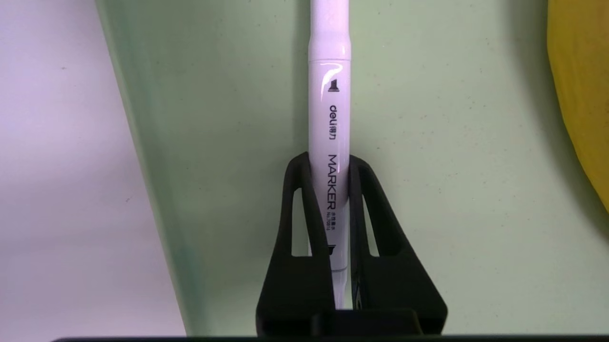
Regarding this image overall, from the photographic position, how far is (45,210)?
0.459 feet

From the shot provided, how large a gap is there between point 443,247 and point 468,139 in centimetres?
4.8

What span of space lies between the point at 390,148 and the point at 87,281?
6.07 inches

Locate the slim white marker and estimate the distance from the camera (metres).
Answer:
(330,109), 0.143 metres

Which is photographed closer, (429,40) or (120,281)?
(429,40)

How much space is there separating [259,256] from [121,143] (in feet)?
0.26

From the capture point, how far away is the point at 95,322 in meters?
0.15

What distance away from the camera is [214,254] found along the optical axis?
139 mm

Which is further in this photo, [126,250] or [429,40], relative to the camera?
[126,250]

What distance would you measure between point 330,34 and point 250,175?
71 millimetres

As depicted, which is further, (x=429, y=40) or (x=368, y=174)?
(x=368, y=174)

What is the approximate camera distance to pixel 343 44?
136 millimetres

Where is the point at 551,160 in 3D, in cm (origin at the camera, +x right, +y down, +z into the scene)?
(10.4, -0.5, 12.8)

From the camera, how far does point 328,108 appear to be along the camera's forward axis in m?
0.14

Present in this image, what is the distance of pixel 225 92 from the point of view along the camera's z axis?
0.13m

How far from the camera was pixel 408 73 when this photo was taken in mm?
123

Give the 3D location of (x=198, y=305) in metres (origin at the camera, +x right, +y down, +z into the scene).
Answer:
(-0.050, 0.063, 0.145)

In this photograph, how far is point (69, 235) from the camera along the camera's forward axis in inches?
5.57
